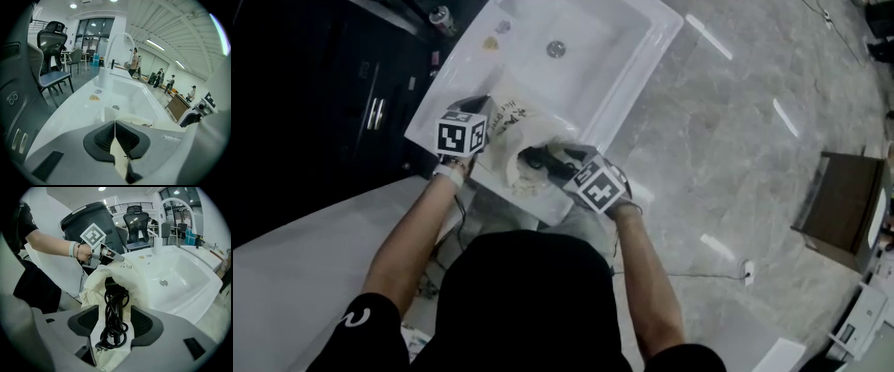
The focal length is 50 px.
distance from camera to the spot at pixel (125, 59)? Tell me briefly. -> Roughly 12.5 feet from the viewpoint.
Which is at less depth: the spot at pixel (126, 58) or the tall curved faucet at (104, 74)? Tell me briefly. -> Looks like the tall curved faucet at (104, 74).
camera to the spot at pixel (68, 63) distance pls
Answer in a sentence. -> It's about 3.5 feet away.
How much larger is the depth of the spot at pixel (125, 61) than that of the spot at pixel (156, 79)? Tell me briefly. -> About 2.1 feet.
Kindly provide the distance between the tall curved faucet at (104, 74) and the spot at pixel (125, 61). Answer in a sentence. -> They're about 14.5 feet apart.
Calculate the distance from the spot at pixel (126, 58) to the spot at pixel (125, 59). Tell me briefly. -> Around 0.4 feet.
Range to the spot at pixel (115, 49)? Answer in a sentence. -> The depth is 11.5 feet.
